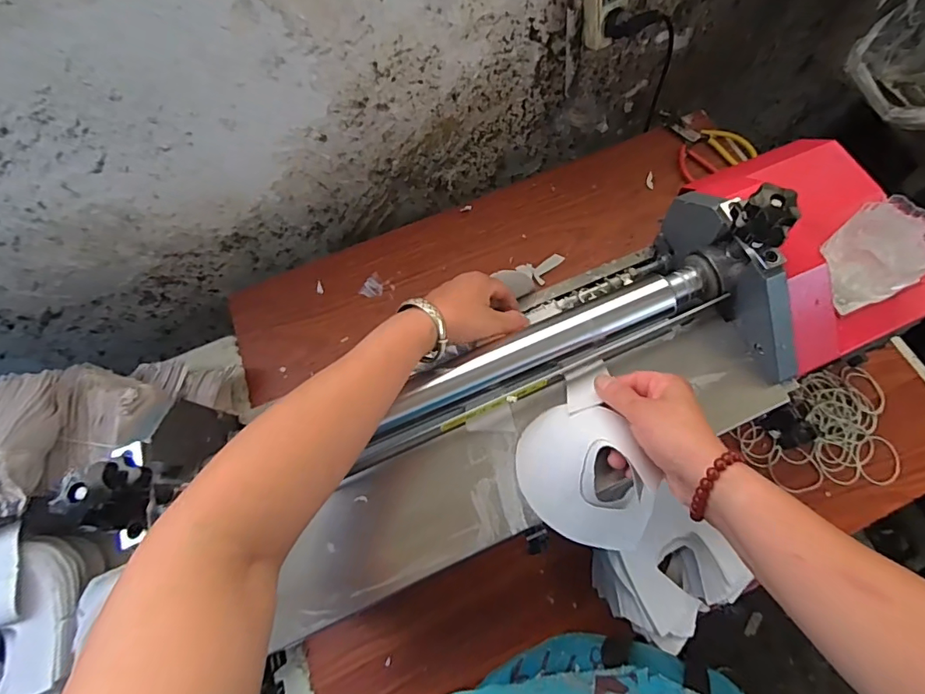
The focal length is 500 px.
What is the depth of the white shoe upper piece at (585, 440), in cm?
40.7
